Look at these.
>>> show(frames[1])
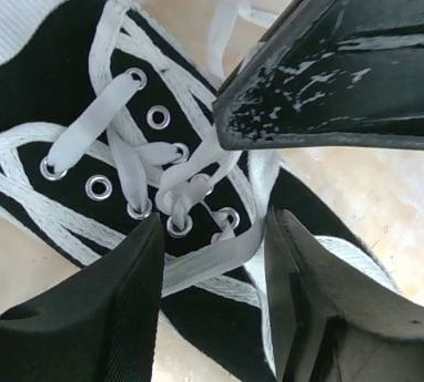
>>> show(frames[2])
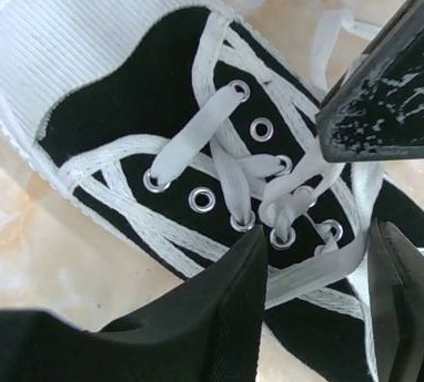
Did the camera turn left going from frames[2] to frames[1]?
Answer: No
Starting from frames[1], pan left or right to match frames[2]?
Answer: Left
